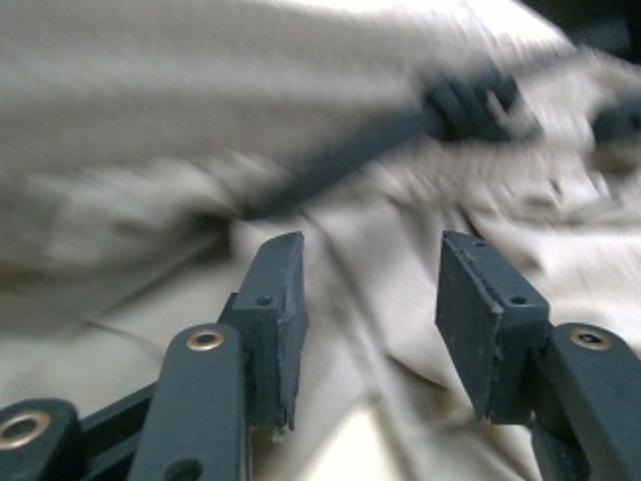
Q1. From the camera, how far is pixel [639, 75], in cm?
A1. 23.3cm

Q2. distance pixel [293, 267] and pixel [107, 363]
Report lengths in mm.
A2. 61mm

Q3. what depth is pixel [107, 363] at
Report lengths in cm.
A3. 11.3cm

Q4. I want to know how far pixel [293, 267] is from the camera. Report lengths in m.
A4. 0.089m

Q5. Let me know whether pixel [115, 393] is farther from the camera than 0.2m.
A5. No

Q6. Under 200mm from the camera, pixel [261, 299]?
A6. Yes

